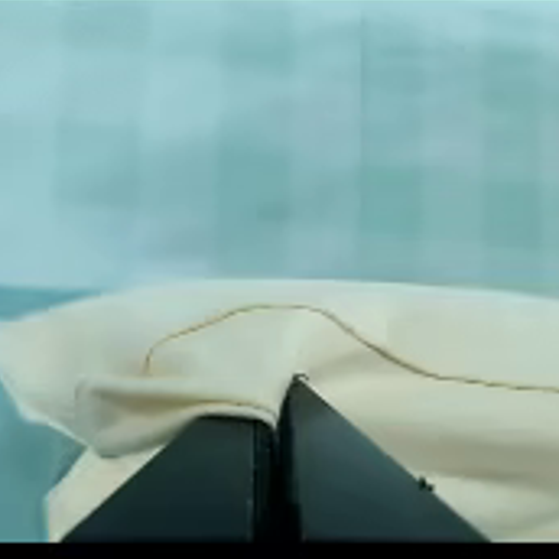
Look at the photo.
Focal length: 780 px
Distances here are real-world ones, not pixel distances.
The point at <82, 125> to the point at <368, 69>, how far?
159 millimeters
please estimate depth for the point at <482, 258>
436 millimeters
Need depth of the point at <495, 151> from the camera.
449 millimeters
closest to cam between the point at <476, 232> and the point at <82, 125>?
The point at <82, 125>
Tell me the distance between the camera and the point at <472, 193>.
439 millimeters
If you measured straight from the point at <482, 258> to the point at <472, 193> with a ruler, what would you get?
37 millimeters
